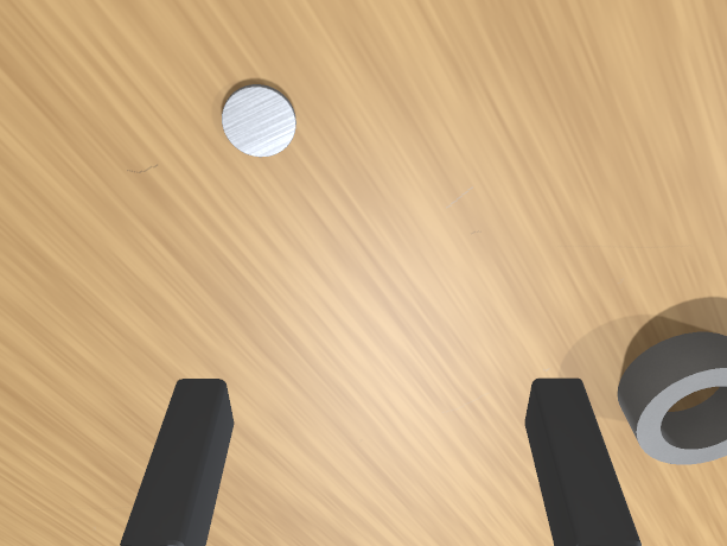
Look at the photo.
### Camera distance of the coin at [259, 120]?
about 179 mm

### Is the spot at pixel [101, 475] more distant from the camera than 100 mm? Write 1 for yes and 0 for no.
1

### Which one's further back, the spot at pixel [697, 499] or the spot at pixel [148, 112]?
the spot at pixel [697, 499]

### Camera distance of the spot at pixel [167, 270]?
about 208 mm

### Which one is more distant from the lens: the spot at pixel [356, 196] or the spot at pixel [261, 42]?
the spot at pixel [356, 196]

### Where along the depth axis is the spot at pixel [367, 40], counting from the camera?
about 171 mm

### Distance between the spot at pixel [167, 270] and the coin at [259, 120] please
about 61 mm

